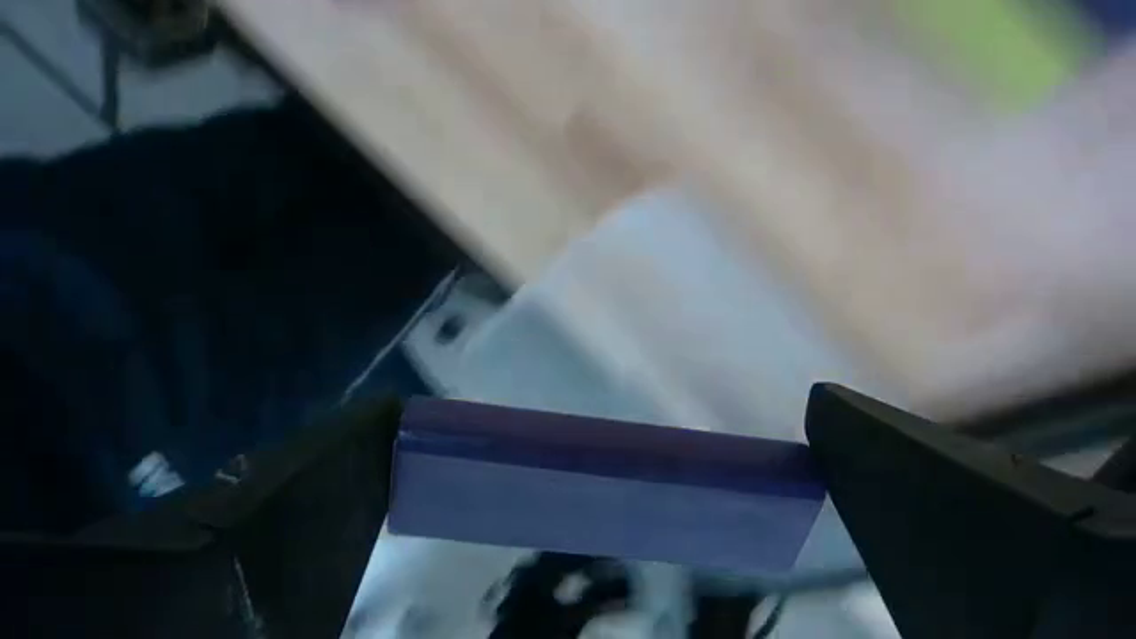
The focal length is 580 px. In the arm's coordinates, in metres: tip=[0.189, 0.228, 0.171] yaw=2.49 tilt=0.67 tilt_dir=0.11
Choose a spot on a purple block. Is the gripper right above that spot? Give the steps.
Purple block: pixel (604, 483)
Spot straight below the gripper: (621, 414)
Offset right in the image: about 0.004 m
Offset up in the image: about 0.002 m
Image right, in the arm's axes = (cos(yaw), sin(yaw)) = (cos(2.49), sin(2.49)) = (-0.795, 0.606)
Image up, in the arm's axes = (-sin(yaw), cos(yaw)) = (-0.606, -0.795)
Move = offset right * image right + offset up * image up = 0.004 * (-0.795, 0.606) + 0.002 * (-0.606, -0.795) = (-0.004, 0.001) m
Target = tip + move = (0.189, 0.228) + (-0.004, 0.001) = (0.185, 0.229) m
Distance to move = sqrt((-0.004)^2 + 0.001^2) = 0.004 m
Lined up (within 0.02 m)? 0.004 < 0.02, so yes
